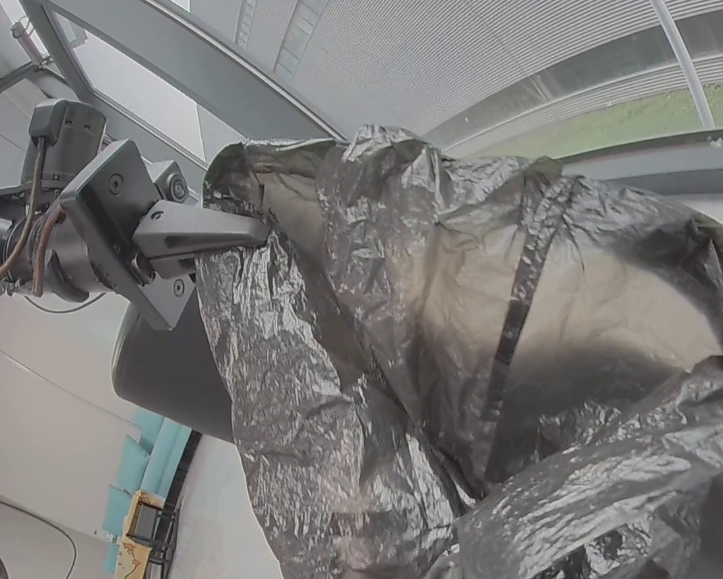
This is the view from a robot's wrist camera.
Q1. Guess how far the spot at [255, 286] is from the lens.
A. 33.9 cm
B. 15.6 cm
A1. B.

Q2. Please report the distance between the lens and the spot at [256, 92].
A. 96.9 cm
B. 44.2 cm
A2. A.

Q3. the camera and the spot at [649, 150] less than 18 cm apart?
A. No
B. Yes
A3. A.

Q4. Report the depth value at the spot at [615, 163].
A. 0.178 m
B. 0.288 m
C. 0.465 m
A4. C.

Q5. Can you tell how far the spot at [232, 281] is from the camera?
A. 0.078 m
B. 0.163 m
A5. B.

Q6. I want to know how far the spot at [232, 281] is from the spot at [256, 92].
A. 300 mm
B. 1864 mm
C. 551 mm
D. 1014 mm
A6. D.

